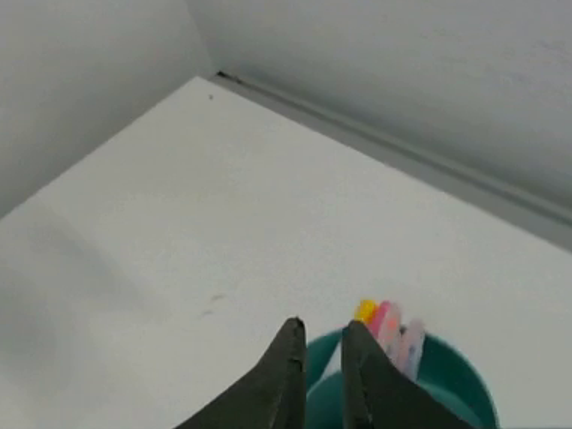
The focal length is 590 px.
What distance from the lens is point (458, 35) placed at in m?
0.516

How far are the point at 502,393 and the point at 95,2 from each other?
708 millimetres

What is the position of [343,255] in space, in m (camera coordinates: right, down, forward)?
(0.053, 0.038, 0.538)

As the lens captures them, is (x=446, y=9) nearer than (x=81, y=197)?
Yes

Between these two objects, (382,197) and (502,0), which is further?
(382,197)

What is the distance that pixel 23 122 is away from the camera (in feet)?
2.680

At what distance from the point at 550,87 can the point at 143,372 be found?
0.419 m

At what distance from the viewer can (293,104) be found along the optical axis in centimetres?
77.7

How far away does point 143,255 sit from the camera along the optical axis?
2.051 ft

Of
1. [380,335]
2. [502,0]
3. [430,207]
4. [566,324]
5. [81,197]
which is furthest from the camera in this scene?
[81,197]

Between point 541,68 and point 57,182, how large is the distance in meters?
0.585

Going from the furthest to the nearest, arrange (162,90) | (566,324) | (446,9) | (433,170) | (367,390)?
1. (162,90)
2. (433,170)
3. (446,9)
4. (566,324)
5. (367,390)

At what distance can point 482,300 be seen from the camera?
45.7 centimetres

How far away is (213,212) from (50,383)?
22.7 cm

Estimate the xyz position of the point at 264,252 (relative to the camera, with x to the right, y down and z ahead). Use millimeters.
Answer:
(-19, 37, 571)

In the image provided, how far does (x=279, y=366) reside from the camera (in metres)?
0.109

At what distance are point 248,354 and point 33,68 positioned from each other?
52.3 cm

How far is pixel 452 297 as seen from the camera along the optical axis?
0.468 metres

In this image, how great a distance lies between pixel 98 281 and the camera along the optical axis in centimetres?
61.9

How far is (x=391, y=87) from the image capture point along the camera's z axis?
63.7cm

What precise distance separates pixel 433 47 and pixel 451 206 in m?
0.150

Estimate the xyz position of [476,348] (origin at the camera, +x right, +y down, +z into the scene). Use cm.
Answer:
(14.4, 10.1, 43.1)

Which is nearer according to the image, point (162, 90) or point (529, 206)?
point (529, 206)
